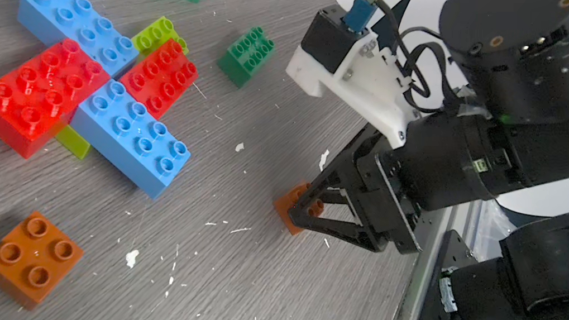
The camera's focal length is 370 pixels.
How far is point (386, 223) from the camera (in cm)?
23.2
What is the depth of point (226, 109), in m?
0.337
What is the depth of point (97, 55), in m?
0.226
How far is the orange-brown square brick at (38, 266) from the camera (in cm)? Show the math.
Actual size ≈ 3.1 cm
Edges: (5, 236), (57, 283)
Size in the image = √((57 - 5)² + (283 - 236)²) = 70 px
Distance from the camera = focal length · actual size / size in the image = 370 · 3.1 / 70 = 16.4 cm
